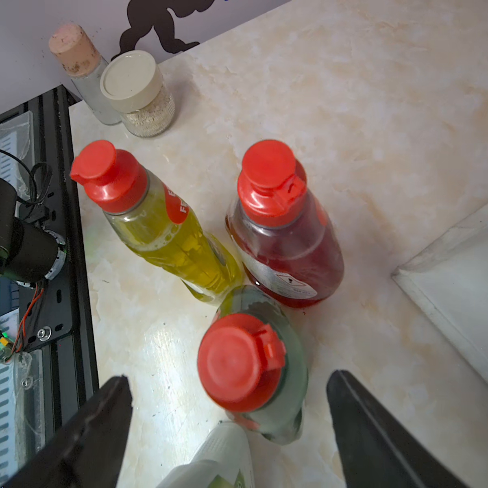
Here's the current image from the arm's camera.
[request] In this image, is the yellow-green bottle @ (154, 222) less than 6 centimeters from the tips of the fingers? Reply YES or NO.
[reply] NO
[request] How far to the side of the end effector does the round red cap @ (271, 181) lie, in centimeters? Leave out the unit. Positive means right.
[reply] 1.4
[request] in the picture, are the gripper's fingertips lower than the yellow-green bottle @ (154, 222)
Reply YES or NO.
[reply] YES
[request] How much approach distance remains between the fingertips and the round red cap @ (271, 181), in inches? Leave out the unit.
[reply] 1.4
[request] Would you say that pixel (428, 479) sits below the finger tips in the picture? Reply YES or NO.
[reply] YES
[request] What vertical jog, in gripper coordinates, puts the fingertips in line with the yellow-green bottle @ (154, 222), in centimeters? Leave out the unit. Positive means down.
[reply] -2.5
